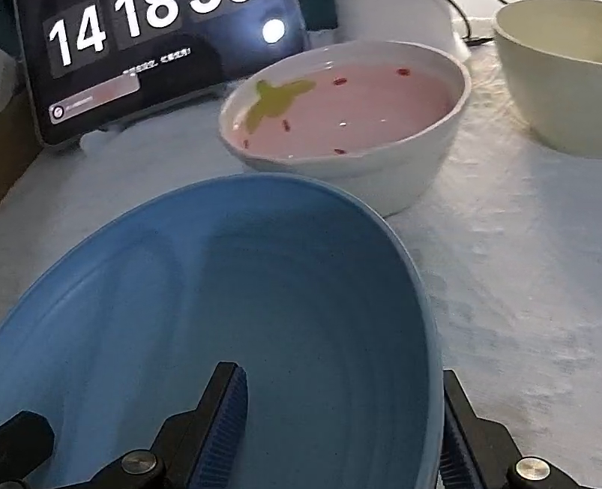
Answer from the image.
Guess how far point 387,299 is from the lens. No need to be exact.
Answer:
12 cm
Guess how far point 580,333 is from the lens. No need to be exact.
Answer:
15 cm
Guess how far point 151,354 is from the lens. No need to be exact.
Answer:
17 cm
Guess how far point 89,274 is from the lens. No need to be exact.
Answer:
19 cm
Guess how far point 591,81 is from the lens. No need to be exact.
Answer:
17 cm
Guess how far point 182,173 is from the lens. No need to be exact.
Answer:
29 cm
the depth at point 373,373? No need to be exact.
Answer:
12 cm
